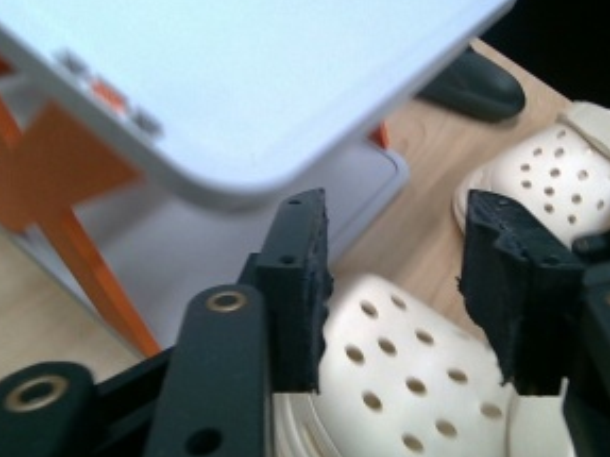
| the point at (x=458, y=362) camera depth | 0.22 metres. |
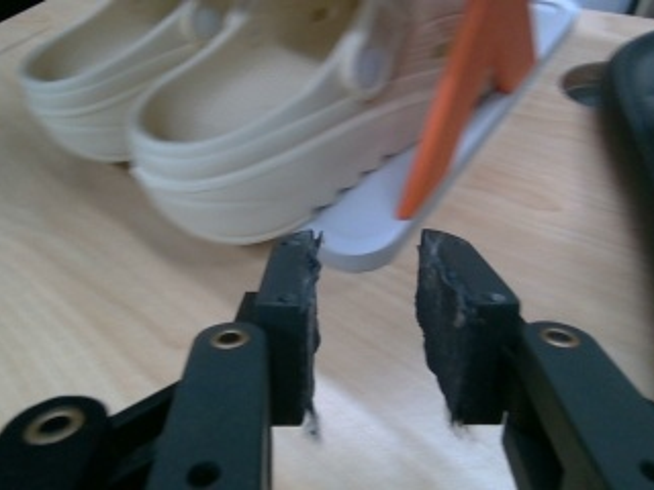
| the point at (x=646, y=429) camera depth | 0.05 metres. |
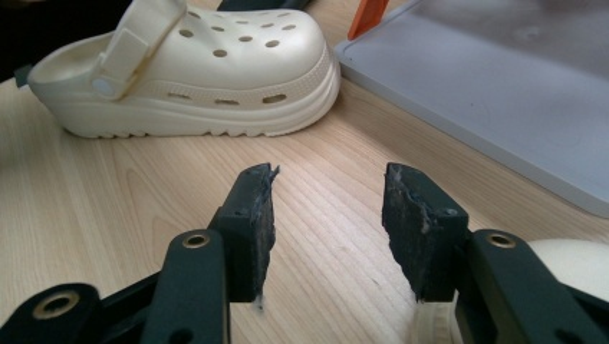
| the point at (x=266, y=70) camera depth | 0.21 metres. |
